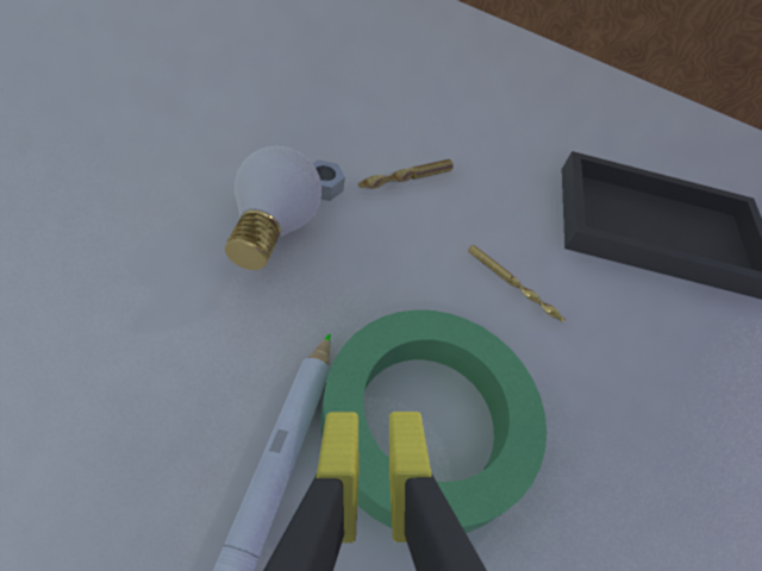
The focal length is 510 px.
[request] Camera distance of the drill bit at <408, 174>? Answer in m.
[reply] 0.385
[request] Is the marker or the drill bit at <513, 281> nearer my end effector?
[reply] marker
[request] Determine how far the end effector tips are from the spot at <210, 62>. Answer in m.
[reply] 0.410
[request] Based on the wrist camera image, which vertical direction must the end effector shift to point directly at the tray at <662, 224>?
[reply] up
